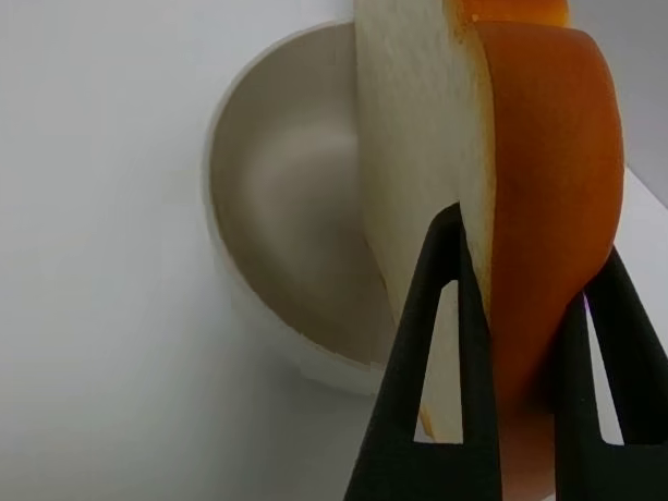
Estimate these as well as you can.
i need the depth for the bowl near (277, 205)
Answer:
25.5 cm
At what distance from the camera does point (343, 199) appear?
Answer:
26.4 cm
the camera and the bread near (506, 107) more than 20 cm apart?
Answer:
no
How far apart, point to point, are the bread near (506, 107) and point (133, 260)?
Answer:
18.0 cm
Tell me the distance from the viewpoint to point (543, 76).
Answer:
9.7 cm
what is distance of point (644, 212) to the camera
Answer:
30.8 cm
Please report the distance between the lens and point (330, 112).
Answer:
26.0 cm
